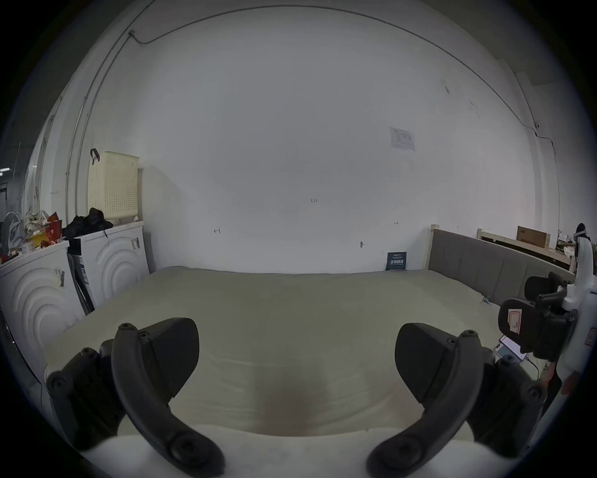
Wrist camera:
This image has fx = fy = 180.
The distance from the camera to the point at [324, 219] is 44 inches.
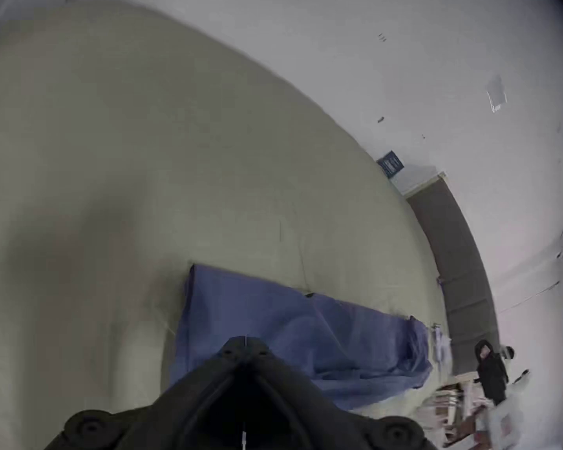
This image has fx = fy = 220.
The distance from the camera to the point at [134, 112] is 8 inches.
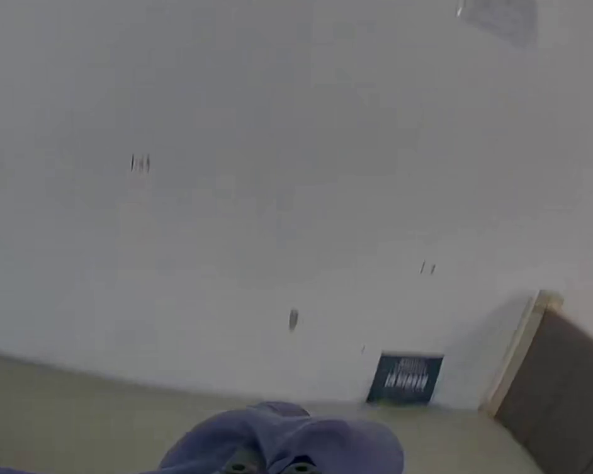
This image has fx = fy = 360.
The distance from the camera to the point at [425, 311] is 30 inches.
